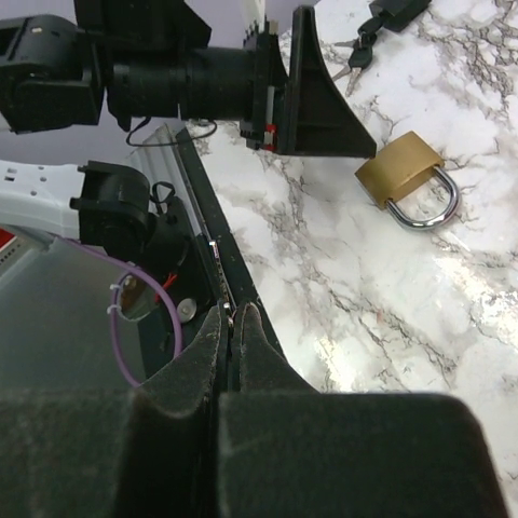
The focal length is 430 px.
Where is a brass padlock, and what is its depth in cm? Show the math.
Pixel: (407, 162)
Opposite edges: (387, 208), (443, 161)
Size in pixels = √((443 − 387)² + (208 − 161)²) = 73 px
True size ≈ 6.2 cm
Distance = focal length × true size / size in pixels = 430 × 6.2 / 73 = 36.5 cm
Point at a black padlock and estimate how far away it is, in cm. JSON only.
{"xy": [399, 16], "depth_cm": 47.4}
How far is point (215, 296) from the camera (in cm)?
46.7
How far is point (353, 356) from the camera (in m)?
0.350
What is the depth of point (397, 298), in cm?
35.0
